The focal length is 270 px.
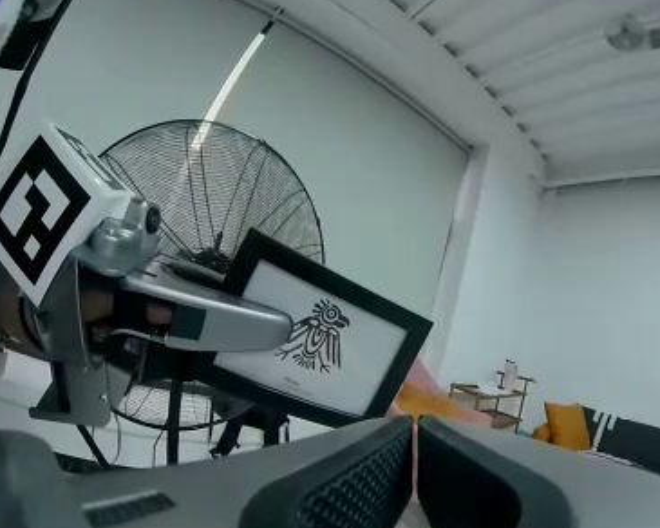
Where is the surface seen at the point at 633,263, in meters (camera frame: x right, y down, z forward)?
(2.307, -0.075, 1.274)

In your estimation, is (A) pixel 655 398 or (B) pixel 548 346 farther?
(B) pixel 548 346

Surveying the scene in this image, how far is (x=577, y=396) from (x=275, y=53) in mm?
3282

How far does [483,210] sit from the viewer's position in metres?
1.910

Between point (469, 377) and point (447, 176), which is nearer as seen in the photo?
point (469, 377)

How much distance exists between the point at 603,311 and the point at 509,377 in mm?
972

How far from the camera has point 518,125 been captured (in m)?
1.830

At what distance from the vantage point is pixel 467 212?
190.4 centimetres

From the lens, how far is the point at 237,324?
0.153 meters

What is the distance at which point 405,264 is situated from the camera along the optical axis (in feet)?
6.098

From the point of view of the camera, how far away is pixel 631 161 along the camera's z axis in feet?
4.374

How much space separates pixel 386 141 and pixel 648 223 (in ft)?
7.325

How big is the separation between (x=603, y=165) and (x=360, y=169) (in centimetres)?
217.4

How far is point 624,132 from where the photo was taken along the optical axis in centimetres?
124.2

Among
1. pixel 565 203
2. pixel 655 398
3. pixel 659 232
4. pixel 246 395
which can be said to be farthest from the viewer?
pixel 565 203

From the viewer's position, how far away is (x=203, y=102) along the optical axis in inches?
56.23

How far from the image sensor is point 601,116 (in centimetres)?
127.7

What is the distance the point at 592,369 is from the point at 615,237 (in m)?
1.165

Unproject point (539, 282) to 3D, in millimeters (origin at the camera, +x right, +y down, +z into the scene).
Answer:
(1906, 146, 2012)

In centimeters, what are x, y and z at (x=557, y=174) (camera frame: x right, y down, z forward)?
(213.0, -96.0, 199.9)

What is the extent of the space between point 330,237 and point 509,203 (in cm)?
168.5

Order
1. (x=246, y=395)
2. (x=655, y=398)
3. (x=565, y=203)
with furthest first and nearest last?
1. (x=565, y=203)
2. (x=655, y=398)
3. (x=246, y=395)

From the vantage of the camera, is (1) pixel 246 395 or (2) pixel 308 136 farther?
(2) pixel 308 136
